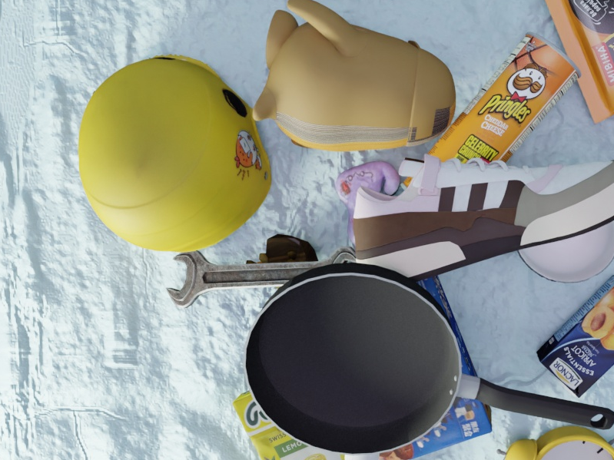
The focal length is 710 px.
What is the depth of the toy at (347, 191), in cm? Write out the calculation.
Opposite edges: (400, 176), (348, 237)
Actual size across the view ≈ 9.2 cm
Size in pixels = √((400 - 348)² + (237 - 176)²) = 80 px
Depth = focal length × actual size / size in pixels = 710 × 9.2 / 80 = 81.6 cm
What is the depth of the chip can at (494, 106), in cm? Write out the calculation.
Opposite edges: (544, 39), (442, 160)
Actual size across the view ≈ 17.4 cm
Size in pixels = √((544 - 442)² + (160 - 39)²) = 158 px
Depth = focal length × actual size / size in pixels = 710 × 17.4 / 158 = 78.2 cm
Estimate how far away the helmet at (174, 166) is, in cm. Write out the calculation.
Opposite edges: (177, 55), (177, 252)
Actual size across the view ≈ 22.0 cm
Size in pixels = 252 - 55 = 197 px
Depth = focal length × actual size / size in pixels = 710 × 22.0 / 197 = 79.3 cm
